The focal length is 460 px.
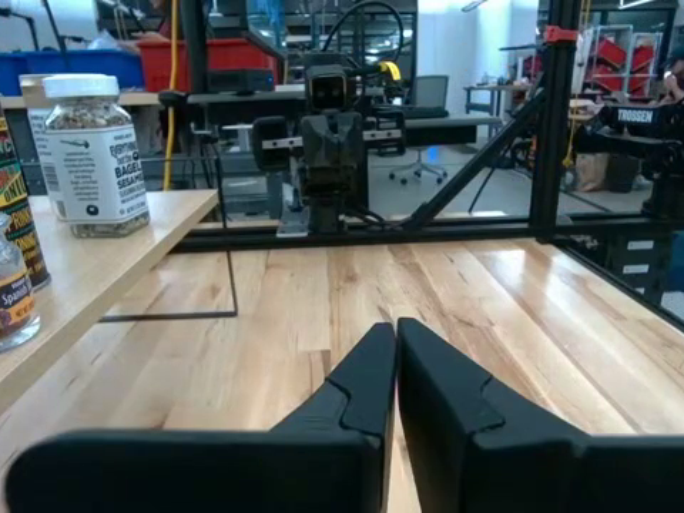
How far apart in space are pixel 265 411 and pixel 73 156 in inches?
9.62

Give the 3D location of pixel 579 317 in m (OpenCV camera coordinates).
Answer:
(0.282, 0.072, 0.536)

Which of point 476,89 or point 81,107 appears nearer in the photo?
point 81,107

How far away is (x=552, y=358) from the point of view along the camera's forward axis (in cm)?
45.4

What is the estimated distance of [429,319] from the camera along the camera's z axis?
0.540 metres

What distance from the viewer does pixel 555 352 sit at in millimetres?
463

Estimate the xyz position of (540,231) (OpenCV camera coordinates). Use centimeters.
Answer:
(36.1, -4.5, 82.4)

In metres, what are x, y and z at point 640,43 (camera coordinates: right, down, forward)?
(2.741, -1.956, 4.123)

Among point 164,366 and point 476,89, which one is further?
point 476,89

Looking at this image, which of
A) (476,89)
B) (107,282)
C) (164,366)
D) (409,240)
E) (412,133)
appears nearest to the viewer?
(107,282)

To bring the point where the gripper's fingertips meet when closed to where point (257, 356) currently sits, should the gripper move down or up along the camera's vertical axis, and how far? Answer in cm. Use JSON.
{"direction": "down", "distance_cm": 8.4}

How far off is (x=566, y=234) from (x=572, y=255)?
0.395ft

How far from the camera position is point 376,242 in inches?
32.56

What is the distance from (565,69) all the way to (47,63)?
7.618ft

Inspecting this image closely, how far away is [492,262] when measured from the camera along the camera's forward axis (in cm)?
71.6

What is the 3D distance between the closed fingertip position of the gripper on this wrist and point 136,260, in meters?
0.239

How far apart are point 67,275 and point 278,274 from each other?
0.429 metres

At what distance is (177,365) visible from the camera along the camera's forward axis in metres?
0.471

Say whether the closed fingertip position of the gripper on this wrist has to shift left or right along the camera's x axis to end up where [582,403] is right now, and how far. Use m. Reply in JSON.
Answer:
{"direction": "right", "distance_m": 0.192}

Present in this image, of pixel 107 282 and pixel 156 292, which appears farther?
pixel 156 292

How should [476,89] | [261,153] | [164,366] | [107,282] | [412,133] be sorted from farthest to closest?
[476,89]
[412,133]
[261,153]
[164,366]
[107,282]

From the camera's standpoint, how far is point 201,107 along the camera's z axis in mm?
1328

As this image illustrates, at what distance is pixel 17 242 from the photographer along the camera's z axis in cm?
23.8

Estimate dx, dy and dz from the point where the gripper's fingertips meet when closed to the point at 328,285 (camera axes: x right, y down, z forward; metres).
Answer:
(-0.032, 0.021, 0.540)

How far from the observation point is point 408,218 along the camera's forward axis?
84.2 centimetres

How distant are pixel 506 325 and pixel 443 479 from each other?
0.489m

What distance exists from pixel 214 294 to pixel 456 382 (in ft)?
1.961
